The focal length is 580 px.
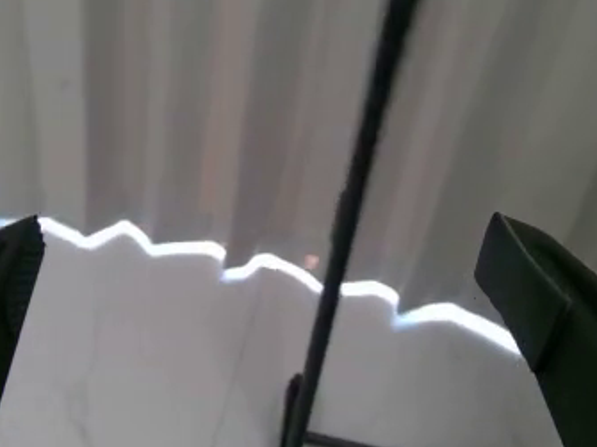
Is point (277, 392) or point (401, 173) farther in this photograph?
point (401, 173)

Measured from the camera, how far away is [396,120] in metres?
1.15

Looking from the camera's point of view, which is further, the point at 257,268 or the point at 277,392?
the point at 257,268

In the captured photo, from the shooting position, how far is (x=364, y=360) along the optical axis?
1.14 metres

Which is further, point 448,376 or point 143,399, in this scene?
point 448,376

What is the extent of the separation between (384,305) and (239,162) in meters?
0.43

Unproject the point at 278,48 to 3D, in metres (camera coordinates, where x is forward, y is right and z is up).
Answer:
(1.109, -0.040, 0.328)

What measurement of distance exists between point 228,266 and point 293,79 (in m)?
0.43

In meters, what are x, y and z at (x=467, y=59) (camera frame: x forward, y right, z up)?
(1.085, 0.293, 0.288)

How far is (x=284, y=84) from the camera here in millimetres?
1151

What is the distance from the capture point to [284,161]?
1.25m

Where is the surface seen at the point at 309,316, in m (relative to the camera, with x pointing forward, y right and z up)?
(1.212, 0.019, -0.194)

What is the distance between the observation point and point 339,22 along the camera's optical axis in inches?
42.76

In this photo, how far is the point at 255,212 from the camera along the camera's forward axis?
1.32m

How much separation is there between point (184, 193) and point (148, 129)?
16.9cm

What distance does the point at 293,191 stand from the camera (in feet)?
4.25

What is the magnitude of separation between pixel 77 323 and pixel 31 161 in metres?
0.42

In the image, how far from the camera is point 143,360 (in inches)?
40.35

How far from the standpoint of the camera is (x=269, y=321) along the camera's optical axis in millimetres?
1179

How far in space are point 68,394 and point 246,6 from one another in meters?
0.76

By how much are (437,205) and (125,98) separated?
0.67 meters
